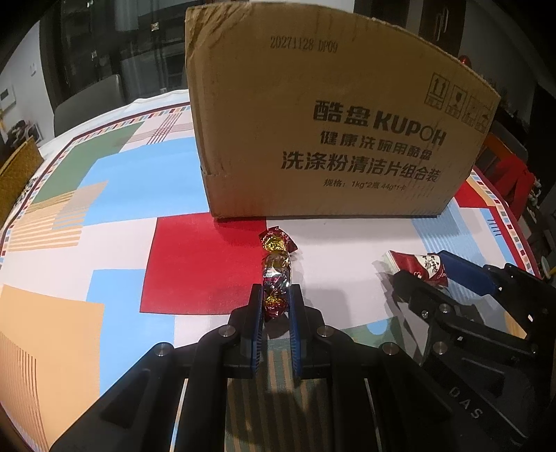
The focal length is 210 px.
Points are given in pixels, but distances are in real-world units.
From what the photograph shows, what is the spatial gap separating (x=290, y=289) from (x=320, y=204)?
2.91 inches

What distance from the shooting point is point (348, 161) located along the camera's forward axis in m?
0.125

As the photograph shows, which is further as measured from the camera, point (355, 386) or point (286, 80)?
point (286, 80)

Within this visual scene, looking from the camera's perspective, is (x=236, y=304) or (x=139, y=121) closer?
(x=236, y=304)

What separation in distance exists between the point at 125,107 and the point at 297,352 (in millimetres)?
669

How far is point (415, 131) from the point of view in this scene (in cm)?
10.4

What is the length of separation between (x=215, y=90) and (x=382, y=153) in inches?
4.22

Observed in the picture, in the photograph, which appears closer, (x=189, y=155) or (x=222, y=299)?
(x=222, y=299)

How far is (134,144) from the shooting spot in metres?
0.255

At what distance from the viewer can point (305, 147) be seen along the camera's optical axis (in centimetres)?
11.6

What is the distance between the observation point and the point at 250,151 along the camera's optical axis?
4.57 inches

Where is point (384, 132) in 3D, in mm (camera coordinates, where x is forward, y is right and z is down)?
(107, 66, -63)

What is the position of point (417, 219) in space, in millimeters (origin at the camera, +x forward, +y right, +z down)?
(182, 143, -17)

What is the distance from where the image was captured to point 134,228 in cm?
16.0

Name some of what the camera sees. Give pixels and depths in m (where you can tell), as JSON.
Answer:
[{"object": "grey chair", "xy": [90, 101]}, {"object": "tablecloth", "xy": [104, 195], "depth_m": 0.186}, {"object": "big cardboard box", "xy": [330, 122], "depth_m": 0.103}]

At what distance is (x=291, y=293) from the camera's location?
105mm

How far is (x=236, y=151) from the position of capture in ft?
0.377

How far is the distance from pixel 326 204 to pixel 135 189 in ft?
0.634
